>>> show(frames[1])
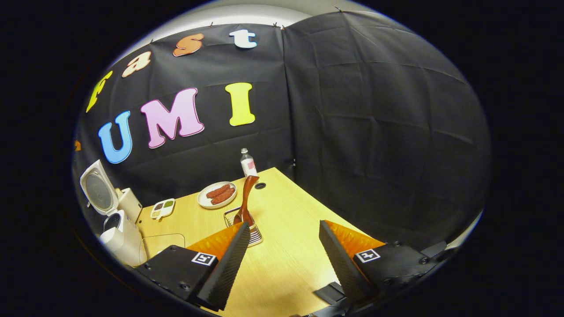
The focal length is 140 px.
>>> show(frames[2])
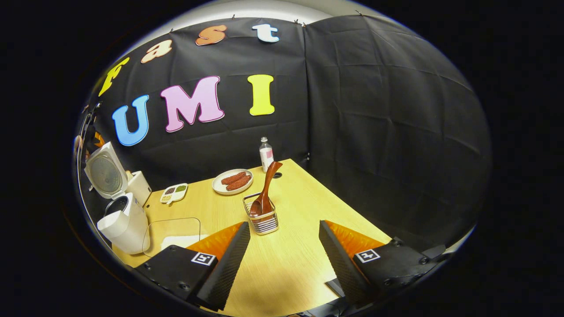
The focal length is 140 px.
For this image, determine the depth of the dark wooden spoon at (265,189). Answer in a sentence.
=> It's 0.368 metres away.
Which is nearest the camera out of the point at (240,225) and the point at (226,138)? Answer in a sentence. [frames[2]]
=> The point at (240,225) is closer.
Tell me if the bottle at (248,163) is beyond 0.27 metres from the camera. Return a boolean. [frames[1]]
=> True
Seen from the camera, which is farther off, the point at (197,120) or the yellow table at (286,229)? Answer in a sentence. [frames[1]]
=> That's the point at (197,120).
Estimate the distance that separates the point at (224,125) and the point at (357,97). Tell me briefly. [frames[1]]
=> Estimated: 0.777 metres.
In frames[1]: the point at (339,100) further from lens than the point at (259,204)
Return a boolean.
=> True
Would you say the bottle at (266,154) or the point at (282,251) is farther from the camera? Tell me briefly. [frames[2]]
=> Probably the bottle at (266,154).
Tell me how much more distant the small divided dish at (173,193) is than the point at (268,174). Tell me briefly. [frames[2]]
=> 0.183 metres, approximately.
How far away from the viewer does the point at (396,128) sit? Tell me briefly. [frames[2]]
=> Estimated at 0.536 metres.
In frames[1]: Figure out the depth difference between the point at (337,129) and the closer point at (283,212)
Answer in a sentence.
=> Depth difference is 0.292 metres.
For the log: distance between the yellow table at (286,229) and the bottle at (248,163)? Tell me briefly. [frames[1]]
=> Somewhere around 0.391 metres.
